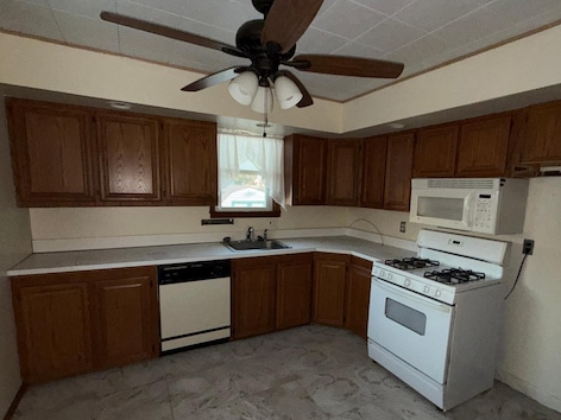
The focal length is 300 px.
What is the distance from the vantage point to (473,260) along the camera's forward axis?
237 centimetres

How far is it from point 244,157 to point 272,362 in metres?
2.12

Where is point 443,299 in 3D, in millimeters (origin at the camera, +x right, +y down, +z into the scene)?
(1148, 632, 1978)

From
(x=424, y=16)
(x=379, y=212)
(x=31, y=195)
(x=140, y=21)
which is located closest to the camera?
(x=140, y=21)

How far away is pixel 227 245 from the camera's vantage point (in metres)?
3.31

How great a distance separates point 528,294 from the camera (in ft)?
7.00

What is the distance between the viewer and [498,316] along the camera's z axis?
7.05ft

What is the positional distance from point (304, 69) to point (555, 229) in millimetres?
2093

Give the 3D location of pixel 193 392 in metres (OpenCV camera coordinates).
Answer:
(-0.64, 1.38, 2.26)

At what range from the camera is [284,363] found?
2597mm

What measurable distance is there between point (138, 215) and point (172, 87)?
129 cm

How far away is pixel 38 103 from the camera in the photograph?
2557mm

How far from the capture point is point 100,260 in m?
2.59

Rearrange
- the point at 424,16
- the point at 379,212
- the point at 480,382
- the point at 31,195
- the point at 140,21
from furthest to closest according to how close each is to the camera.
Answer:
the point at 379,212, the point at 31,195, the point at 480,382, the point at 424,16, the point at 140,21

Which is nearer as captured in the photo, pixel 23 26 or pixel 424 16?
pixel 424 16

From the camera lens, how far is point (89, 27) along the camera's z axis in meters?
2.10

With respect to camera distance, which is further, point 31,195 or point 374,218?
point 374,218

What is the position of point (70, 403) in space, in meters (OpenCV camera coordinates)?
(-1.45, 1.37, 2.17)

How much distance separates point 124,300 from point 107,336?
31 centimetres

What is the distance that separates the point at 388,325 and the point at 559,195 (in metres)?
1.59

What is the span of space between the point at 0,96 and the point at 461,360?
379 cm

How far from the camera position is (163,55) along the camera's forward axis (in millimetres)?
2420

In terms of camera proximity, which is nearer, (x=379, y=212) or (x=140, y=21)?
(x=140, y=21)
